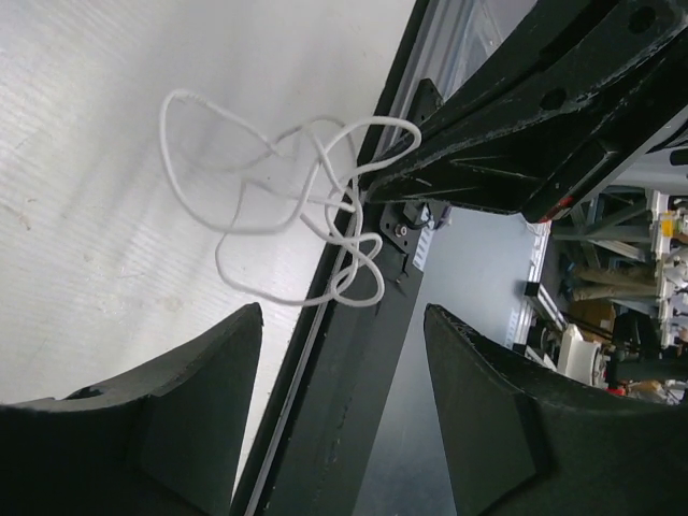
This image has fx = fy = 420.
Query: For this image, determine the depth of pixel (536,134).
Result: 7.3 inches
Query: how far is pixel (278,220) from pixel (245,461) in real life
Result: 7.7 inches
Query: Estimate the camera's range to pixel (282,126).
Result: 13.3 inches
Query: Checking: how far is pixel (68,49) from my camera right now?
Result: 8.8 inches
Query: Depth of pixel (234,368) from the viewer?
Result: 4.6 inches
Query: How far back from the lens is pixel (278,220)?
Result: 13.5 inches
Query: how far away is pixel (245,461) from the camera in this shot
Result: 13.2 inches
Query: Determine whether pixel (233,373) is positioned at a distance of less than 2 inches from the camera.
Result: No
